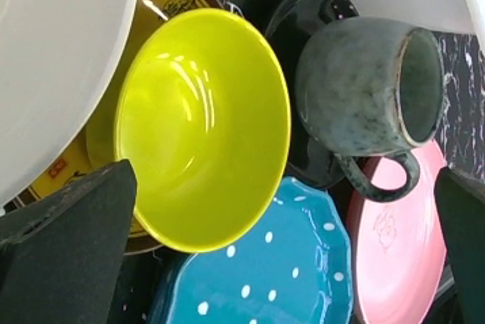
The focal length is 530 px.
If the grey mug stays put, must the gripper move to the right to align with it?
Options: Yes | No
Yes
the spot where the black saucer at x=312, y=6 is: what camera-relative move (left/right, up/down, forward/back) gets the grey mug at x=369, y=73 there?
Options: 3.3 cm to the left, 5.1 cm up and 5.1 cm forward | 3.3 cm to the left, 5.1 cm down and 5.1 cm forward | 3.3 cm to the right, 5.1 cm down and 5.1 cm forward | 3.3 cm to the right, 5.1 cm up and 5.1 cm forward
3.3 cm to the left, 5.1 cm up and 5.1 cm forward
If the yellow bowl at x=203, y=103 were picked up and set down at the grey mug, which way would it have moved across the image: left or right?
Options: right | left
right
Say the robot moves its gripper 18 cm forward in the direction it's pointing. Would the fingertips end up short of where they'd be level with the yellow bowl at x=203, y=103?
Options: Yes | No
No
